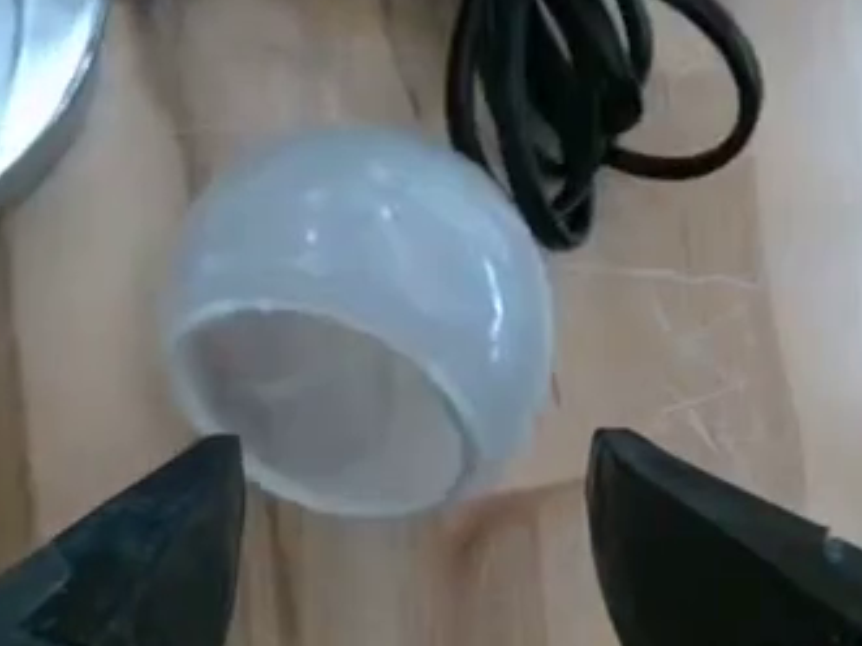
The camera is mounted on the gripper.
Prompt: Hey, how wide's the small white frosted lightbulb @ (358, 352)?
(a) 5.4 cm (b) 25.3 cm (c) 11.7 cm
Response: a

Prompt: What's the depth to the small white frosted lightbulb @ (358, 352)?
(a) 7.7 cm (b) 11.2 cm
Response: b

